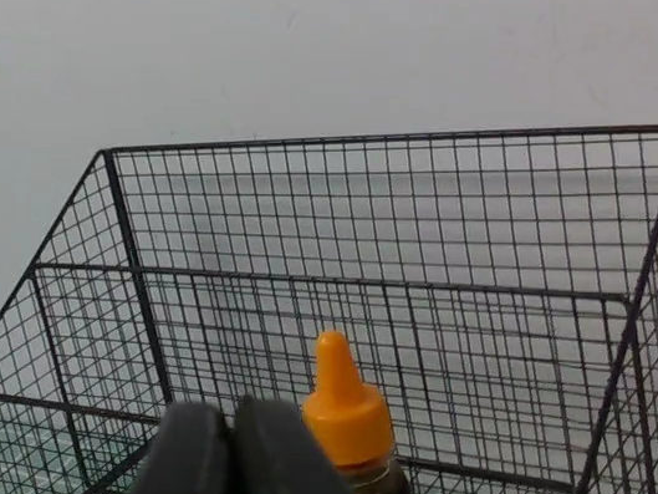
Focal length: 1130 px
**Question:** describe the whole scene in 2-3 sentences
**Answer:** A black wire mesh basket or rack fills most of the view, with a plain pale grey wall behind it. Toward the bottom, the top of a bottle with an orange cone-shaped nozzle cap is visible. The dark, out-of-focus gripper fingers are just to the left of the bottle at the bottom edge.

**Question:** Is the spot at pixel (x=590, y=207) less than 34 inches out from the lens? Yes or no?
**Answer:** yes

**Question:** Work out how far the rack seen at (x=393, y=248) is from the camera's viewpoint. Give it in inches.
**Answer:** about 26.8 inches

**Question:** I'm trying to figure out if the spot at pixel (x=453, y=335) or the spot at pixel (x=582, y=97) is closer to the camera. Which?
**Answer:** the spot at pixel (x=582, y=97)

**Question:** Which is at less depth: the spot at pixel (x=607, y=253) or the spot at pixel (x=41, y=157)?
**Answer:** the spot at pixel (x=607, y=253)

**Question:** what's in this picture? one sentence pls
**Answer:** A bottle with an orange pointed cap sits by a black wire mesh basket in front of a plain light wall, with blurry dark gripper fingers at the bottom edge.

